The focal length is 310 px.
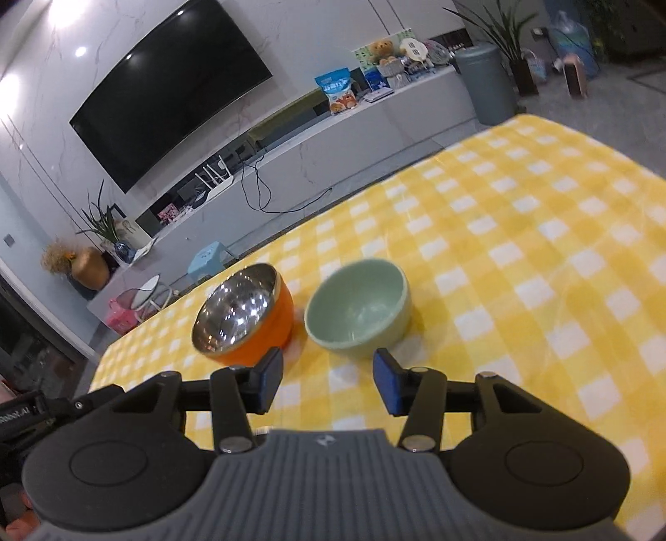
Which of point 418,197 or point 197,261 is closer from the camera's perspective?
point 418,197

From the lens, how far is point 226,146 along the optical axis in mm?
1631

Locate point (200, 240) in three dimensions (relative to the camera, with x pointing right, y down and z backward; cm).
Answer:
(-74.3, -23.2, -173.3)

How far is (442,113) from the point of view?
1.35 meters

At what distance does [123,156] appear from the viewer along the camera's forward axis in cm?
148.9

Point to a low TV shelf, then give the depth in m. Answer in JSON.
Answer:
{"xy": [291, 142], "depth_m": 1.555}

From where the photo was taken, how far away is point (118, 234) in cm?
180.5

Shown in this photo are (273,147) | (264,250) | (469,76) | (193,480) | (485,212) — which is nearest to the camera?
(193,480)

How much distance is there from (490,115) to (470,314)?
55.67 inches

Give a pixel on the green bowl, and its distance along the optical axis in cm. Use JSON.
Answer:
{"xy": [358, 308], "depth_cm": 30.0}

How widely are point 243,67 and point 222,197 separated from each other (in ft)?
2.37

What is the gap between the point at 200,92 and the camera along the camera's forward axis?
1344 mm

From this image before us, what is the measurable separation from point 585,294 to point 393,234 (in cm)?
24.0

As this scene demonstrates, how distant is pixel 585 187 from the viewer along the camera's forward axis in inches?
9.94

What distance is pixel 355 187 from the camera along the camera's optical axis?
145.8 cm

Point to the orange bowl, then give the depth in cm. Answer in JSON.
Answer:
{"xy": [244, 314], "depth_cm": 35.5}

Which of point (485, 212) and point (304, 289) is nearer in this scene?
point (485, 212)

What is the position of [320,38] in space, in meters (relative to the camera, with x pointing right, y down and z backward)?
(-0.034, -1.278, -1.290)

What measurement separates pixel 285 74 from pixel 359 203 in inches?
54.49

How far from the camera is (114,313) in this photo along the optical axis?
176.5 centimetres
